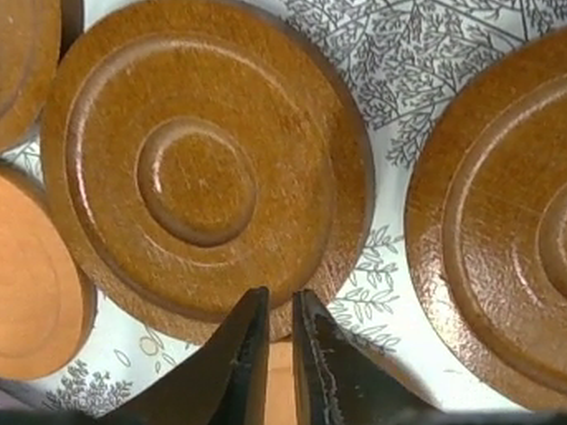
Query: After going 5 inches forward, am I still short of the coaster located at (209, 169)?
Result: nope
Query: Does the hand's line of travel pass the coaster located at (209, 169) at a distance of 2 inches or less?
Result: yep
